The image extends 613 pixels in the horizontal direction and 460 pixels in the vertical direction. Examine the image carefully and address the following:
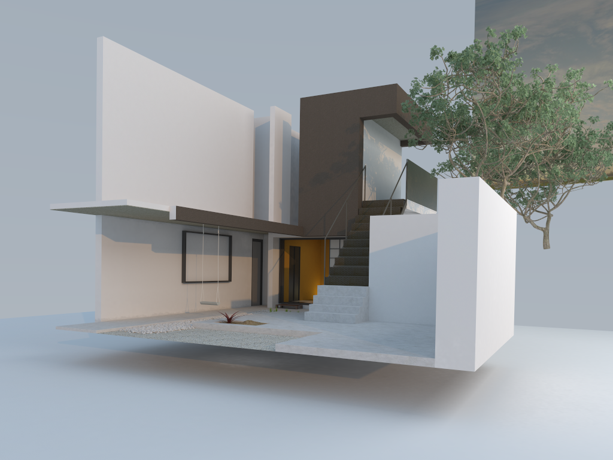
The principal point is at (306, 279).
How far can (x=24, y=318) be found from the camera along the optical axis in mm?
17770

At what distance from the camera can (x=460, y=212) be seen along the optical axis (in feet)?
21.2

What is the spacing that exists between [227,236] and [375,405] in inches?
332

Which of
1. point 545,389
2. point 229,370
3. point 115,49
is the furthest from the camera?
point 115,49

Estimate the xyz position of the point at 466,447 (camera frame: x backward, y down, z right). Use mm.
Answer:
(-5588, 1766, 1687)

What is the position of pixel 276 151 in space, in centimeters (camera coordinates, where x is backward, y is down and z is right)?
(-1526, -372, -87)

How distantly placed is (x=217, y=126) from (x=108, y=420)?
9703 millimetres

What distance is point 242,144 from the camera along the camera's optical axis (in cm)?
1516

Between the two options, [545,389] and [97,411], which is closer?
[97,411]

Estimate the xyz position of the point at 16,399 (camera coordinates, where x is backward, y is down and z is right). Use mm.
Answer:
(-7257, 1636, -3982)

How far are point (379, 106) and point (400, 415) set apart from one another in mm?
9054

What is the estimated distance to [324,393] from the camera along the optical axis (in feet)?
25.9

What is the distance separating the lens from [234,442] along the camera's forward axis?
18.4 ft

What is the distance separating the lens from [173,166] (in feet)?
41.5

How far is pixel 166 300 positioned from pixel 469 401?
7.65 m

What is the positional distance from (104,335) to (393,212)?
26.7 ft

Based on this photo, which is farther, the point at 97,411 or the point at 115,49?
the point at 115,49

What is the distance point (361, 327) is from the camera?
9945 millimetres

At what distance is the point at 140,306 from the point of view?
11.8 metres

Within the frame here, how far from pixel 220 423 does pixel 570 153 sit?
14.5 meters

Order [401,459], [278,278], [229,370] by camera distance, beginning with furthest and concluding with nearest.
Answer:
1. [278,278]
2. [229,370]
3. [401,459]

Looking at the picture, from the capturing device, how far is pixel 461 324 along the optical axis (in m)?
6.48

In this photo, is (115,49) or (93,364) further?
(115,49)
